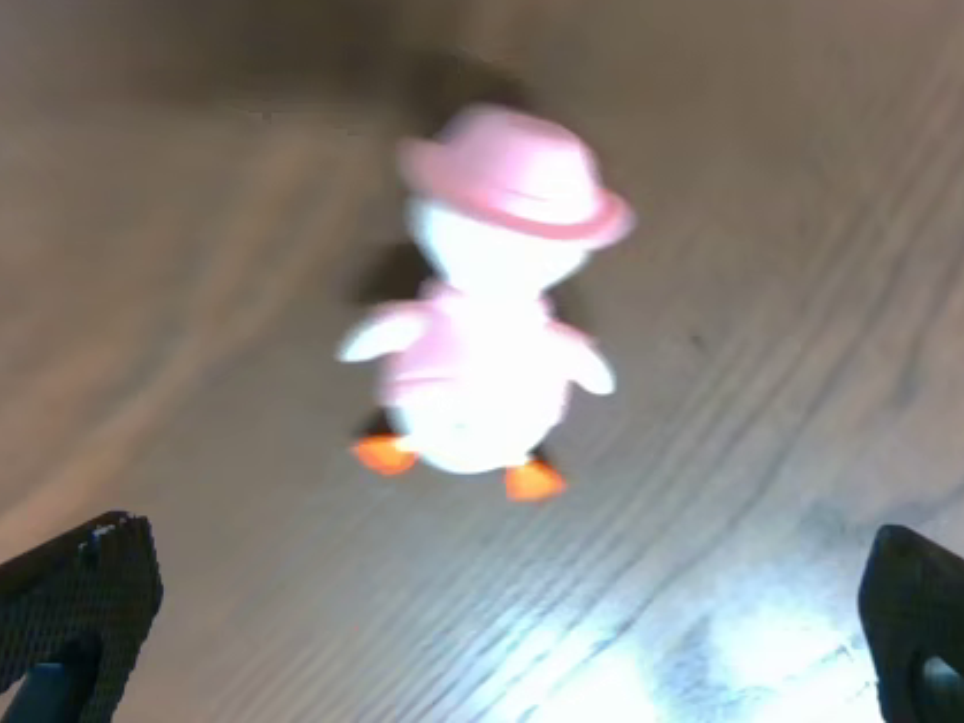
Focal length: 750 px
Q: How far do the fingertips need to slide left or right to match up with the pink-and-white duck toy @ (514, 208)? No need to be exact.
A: 3 millimeters right
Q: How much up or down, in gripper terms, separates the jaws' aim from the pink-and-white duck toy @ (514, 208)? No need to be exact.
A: 12 millimeters up
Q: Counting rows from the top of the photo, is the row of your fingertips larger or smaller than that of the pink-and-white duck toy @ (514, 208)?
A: larger
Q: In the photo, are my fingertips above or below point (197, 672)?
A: above
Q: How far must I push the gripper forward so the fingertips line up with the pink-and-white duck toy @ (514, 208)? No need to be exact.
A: 120 millimeters
